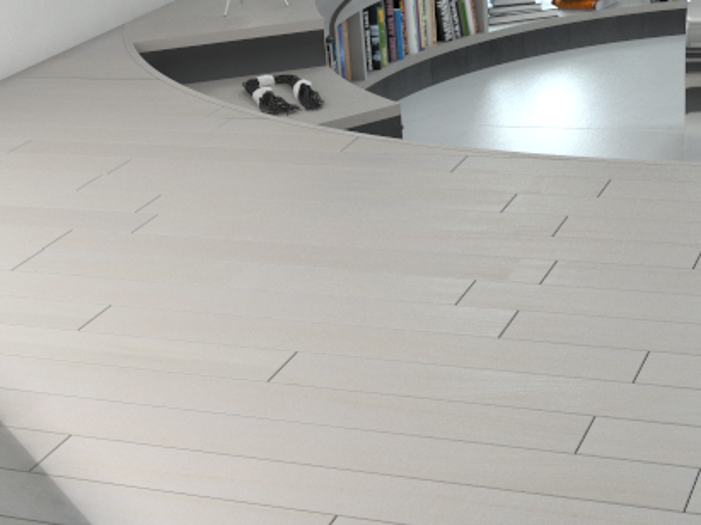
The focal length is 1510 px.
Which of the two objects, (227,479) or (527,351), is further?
(527,351)

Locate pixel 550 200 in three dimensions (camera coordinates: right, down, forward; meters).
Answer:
(0.45, -0.14, 3.43)

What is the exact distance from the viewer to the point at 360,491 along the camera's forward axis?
89.1 inches

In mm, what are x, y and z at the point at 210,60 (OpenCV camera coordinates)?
(-503, -725, 5452)

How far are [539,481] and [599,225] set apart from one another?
3.62ft

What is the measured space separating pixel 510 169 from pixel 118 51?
6.74ft

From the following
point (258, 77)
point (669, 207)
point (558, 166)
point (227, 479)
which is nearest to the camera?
point (227, 479)

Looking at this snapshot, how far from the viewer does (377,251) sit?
3.21 m

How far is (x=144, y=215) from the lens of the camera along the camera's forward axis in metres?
3.57

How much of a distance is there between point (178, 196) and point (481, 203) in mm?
755

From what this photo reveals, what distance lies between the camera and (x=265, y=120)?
4.27 meters

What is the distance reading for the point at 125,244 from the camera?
3.39 metres

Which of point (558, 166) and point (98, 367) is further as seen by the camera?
point (558, 166)

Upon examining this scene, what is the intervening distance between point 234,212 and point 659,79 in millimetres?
3892

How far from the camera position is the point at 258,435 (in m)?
2.46

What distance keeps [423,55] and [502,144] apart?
3.43 feet

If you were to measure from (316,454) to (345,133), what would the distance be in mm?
1806

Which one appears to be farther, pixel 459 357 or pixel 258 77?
pixel 258 77

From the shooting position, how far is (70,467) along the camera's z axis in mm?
2409

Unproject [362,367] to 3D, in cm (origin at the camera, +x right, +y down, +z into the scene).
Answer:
(2, 19, 268)

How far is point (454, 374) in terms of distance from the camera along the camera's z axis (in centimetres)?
262

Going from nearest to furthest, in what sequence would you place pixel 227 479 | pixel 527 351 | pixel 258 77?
pixel 227 479, pixel 527 351, pixel 258 77

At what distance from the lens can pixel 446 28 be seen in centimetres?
723
